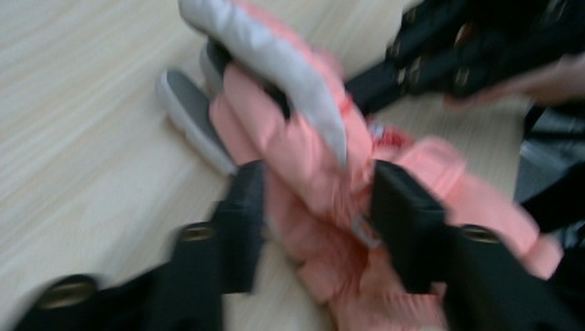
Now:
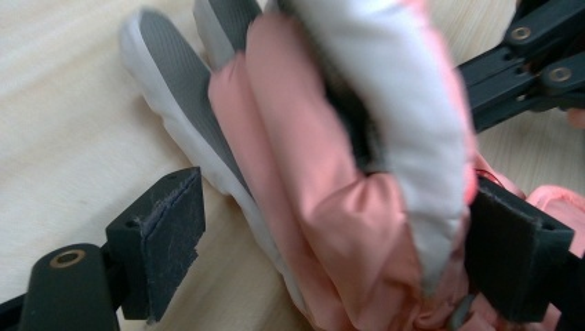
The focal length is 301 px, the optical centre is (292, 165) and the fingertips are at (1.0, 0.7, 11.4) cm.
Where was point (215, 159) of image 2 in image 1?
[220, 155]
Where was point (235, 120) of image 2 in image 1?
[230, 129]
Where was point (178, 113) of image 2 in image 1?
[194, 128]
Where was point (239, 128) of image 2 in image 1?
[232, 134]
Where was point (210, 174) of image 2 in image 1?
[217, 163]
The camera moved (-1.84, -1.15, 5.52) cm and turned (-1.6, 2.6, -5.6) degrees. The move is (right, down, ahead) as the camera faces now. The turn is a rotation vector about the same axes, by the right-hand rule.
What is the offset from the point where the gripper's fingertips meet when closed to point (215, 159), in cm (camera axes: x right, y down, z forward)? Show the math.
In image 1: (220, 155)
Lens distortion: small
With the camera's turn undone = (220, 155) rotated by (1.6, -2.6, 5.6) degrees = (207, 139)
Parallax in y = 139 − 159 = -20 px
Pixels from centre = 139 − 165 = -26 px
Depth = (focal length × move down − pixels from centre × move ahead) ÷ parallax = (301 × (-1.15) − (-26) × 5.52) ÷ (-20) = (-346.15 − (-143.52)) ÷ (-20) = -202.63 ÷ (-20) = 10.1 cm
Right of the camera = (x − centre x) × depth ÷ focal length = (215 − 292) × 10.1 ÷ 301 = -2.6 cm
Down from the camera = (y − centre y) × depth ÷ focal length = (159 − 165) × 10.1 ÷ 301 = -0.2 cm
Offset = (right, down, depth) − fingertips = (-2.6, -0.2, 10.1) − (1.0, 0.7, 11.4) = (-3.6, -0.9, -1.3) cm
Would the fingertips close on that exact spot? maybe
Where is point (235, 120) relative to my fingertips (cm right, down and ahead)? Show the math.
In image 1: (230, 129)
Lens distortion: small, but there's too little parallax to triangulate reliably
Depth by eye ≈ 8.7 cm
Right of the camera = (x − centre x) × depth ÷ focal length = (235 − 292) × 8.7 ÷ 301 = -1.6 cm
Down from the camera = (y − centre y) × depth ÷ focal length = (120 − 165) × 8.7 ÷ 301 = -1.3 cm
Offset = (right, down, depth) − fingertips = (-1.6, -1.3, 8.7) − (1.0, 0.7, 11.4) = (-2.6, -2.0, -2.7) cm
Would the fingertips close on that exact spot? no
